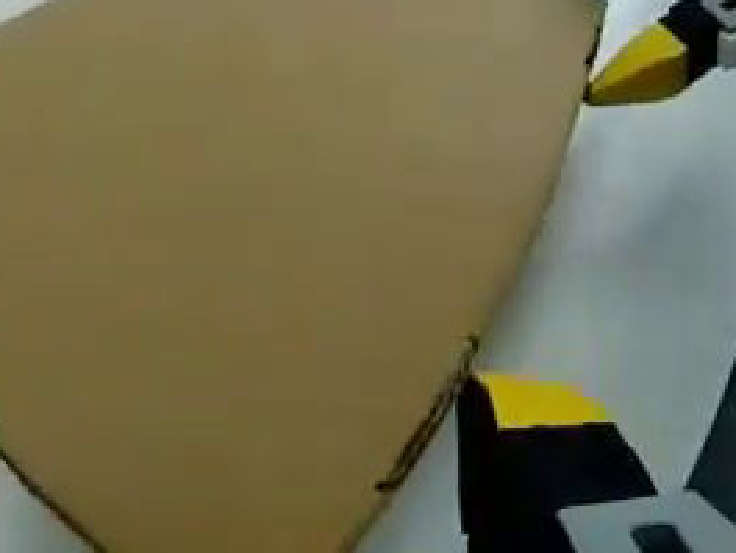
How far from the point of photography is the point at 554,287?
27.5 cm

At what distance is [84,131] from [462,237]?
3.62 inches

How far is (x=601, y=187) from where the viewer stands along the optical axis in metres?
0.328

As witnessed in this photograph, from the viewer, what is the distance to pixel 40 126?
115 mm

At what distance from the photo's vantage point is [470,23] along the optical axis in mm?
195

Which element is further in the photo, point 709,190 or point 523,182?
point 709,190

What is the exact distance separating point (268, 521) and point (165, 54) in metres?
0.117

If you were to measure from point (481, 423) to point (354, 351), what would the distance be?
0.098ft

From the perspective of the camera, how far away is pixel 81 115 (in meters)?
0.121

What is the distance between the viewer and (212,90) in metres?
0.139

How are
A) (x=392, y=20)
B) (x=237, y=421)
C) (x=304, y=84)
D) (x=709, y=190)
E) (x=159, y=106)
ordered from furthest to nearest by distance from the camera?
(x=709, y=190)
(x=392, y=20)
(x=304, y=84)
(x=159, y=106)
(x=237, y=421)

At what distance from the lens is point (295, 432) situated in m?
0.103

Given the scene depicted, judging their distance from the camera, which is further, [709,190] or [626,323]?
[709,190]

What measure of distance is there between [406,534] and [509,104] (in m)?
0.147

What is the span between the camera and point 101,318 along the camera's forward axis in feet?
0.329

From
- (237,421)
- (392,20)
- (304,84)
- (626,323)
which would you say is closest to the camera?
(237,421)

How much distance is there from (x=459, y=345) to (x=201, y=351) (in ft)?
0.174

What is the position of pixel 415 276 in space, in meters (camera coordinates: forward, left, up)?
(0.130, -0.010, 0.000)

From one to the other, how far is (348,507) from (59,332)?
0.198ft

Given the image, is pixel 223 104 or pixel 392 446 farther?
pixel 223 104

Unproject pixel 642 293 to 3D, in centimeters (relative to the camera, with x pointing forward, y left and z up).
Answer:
(29.4, -14.9, -1.7)

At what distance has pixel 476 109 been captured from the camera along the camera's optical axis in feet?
0.552

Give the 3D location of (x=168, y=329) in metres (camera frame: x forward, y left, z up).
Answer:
(0.104, 0.036, -0.011)
